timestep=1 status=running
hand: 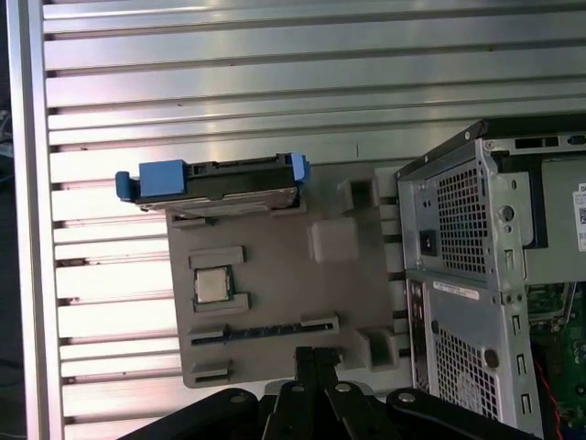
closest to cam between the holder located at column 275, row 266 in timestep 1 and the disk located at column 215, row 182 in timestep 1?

disk

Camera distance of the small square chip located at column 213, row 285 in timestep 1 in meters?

0.357

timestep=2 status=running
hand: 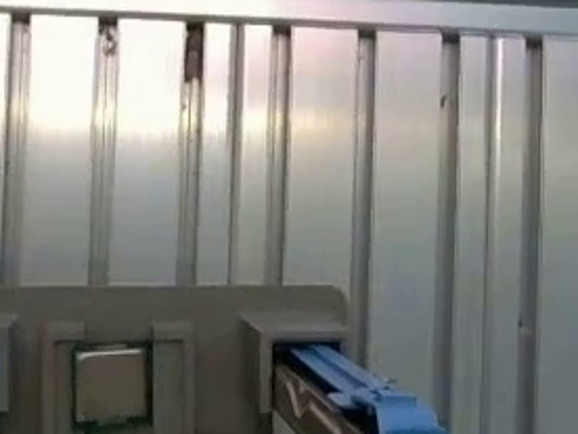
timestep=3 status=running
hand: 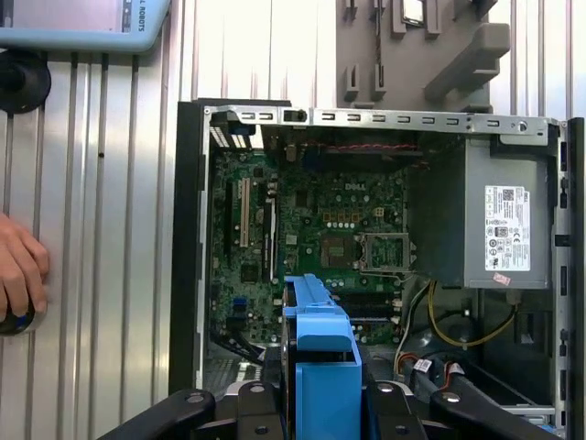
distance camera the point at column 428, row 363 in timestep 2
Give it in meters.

0.398

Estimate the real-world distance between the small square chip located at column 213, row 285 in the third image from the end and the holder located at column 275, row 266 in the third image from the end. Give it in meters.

0.063

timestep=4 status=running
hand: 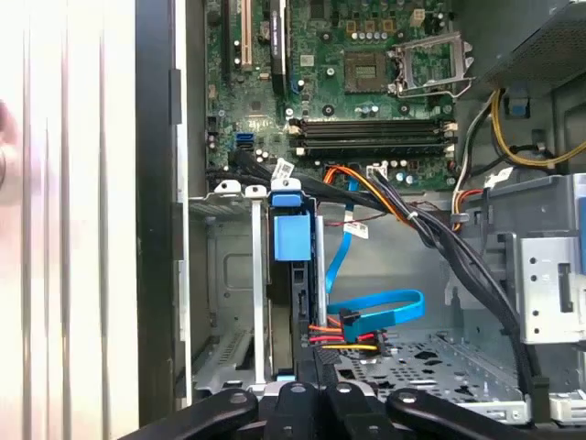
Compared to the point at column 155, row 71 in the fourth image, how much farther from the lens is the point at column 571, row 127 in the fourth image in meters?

0.147

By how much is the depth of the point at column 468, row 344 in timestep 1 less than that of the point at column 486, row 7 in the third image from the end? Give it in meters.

0.155

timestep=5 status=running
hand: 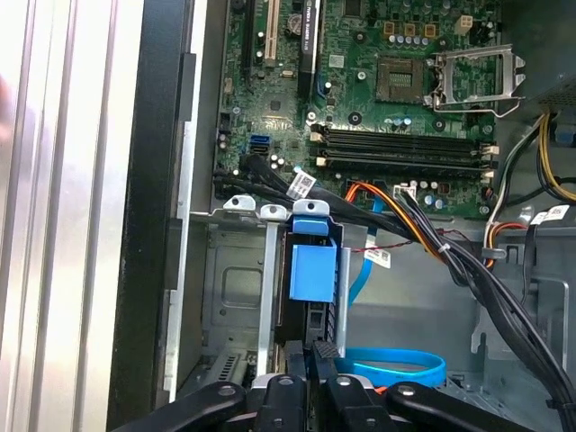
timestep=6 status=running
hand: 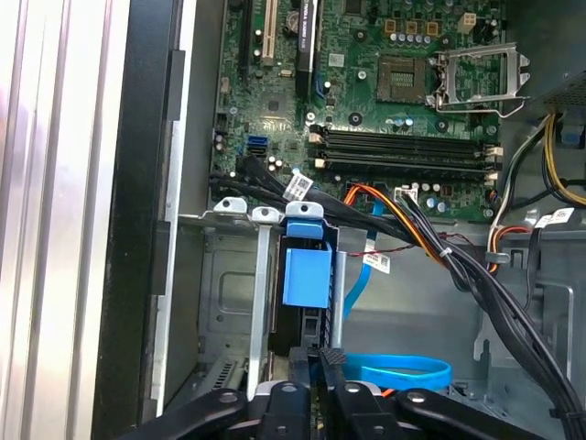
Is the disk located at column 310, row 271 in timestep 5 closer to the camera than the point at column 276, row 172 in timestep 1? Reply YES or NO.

YES.

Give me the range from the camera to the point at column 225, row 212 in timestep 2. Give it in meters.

0.379

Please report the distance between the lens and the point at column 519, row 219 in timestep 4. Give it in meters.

0.261

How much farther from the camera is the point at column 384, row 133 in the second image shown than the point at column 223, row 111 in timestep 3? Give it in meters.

0.083

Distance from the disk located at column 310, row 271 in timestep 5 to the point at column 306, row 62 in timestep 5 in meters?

0.156

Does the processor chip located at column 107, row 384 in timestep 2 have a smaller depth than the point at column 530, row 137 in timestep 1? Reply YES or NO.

NO.

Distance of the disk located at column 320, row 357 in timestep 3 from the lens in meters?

0.125

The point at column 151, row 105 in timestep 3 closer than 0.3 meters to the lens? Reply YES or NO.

NO.

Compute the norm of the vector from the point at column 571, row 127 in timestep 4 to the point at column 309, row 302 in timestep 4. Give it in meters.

0.321

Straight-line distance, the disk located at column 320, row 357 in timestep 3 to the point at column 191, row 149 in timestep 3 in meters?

0.231

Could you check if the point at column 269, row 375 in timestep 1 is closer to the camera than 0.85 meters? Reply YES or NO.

YES.

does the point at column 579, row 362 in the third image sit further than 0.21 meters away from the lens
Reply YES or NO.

YES.

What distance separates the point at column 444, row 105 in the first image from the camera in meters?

0.388

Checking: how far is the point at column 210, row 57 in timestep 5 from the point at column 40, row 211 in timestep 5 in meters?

0.216

